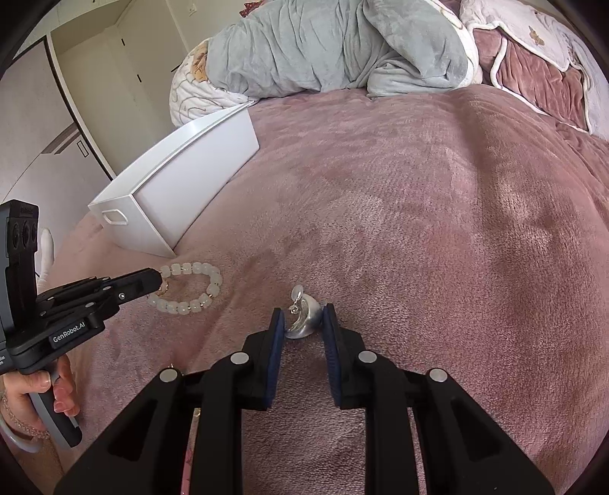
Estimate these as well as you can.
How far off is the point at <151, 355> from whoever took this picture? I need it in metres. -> 0.149 metres
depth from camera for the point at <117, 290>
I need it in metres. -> 0.131 metres
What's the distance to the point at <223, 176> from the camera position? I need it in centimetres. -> 33.3 centimetres
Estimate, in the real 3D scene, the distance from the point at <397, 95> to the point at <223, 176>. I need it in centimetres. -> 40.1 centimetres
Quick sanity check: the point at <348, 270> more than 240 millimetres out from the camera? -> No
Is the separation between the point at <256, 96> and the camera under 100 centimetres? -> Yes
